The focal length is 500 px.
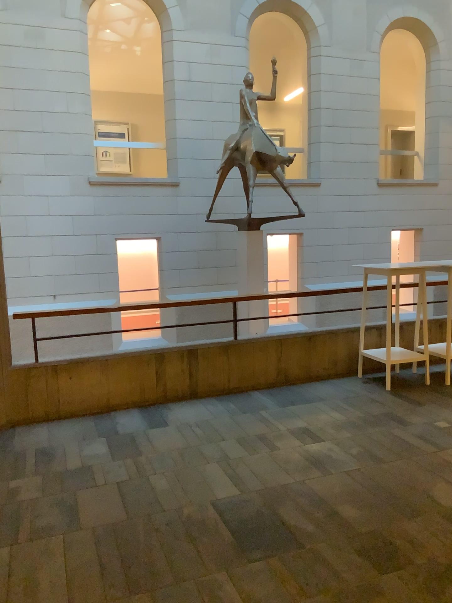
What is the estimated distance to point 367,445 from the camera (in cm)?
357

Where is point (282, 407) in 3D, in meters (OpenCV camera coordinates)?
(0.51, 0.99, 4.40)

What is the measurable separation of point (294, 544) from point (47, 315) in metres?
2.81

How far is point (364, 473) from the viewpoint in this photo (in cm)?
316

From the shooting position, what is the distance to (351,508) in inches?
109

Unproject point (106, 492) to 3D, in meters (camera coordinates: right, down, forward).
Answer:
(-0.72, 1.19, 3.02)

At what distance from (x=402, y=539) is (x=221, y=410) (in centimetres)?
214

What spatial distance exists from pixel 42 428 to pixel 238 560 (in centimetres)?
231

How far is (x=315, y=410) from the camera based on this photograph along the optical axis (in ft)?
14.1

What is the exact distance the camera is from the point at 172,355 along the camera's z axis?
4.71m

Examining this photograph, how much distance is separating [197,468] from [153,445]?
52cm

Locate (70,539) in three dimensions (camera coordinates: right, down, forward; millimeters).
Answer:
(-789, 1249, 2557)

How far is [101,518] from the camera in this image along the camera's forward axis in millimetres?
2742

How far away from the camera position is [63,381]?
432 centimetres

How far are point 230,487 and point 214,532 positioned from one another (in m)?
0.47

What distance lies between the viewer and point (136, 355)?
458cm

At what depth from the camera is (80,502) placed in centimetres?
292
